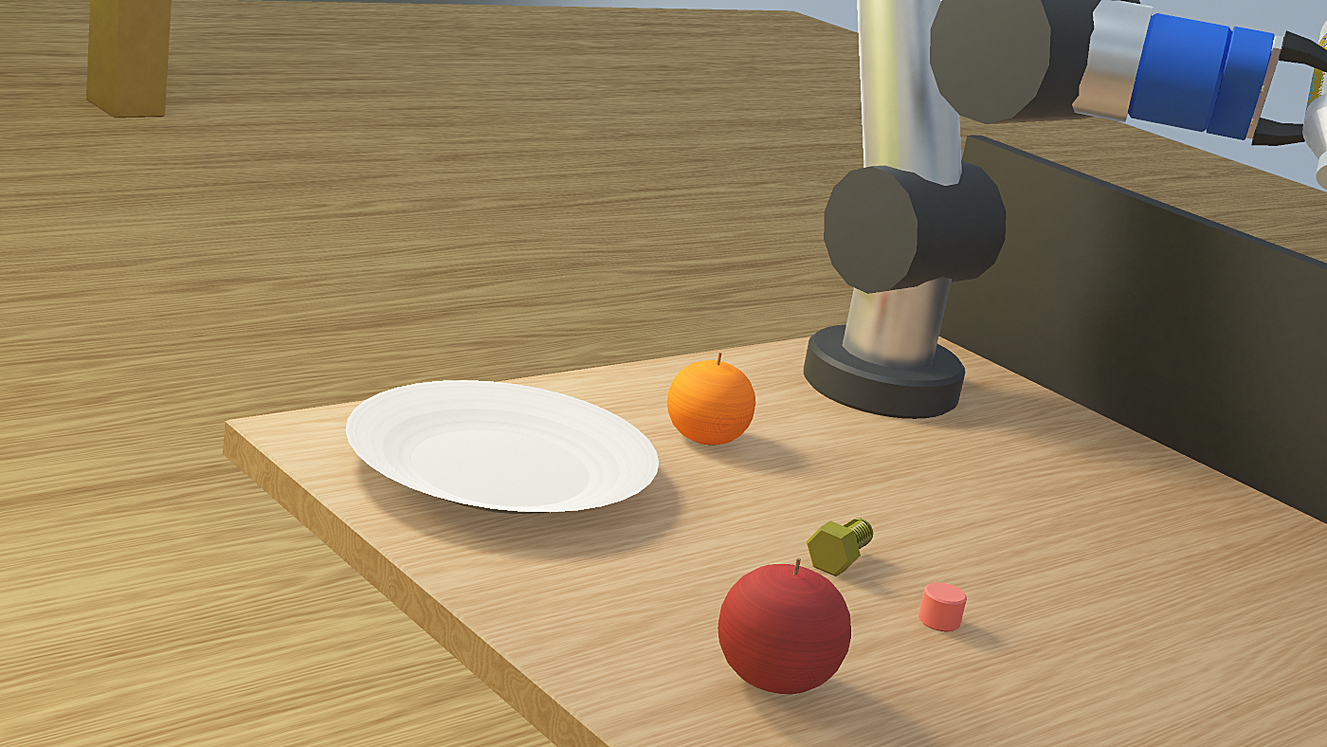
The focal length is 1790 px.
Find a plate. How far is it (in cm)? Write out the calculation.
Location: (501, 446)
Endpoints: (346, 428), (657, 467)
Apparent size = √((657 - 346)² + (467 - 428)²) = 313 px
True size ≈ 22.2 cm
Depth = focal length · true size / apparent size = 1790 · 22.2 / 313 = 127.0 cm
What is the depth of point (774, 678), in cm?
102.9
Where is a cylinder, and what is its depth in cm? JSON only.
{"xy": [942, 607], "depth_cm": 115.8}
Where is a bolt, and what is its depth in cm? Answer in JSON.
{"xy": [838, 545], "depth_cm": 120.6}
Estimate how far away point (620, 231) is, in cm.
410.1
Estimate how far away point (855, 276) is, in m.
1.500
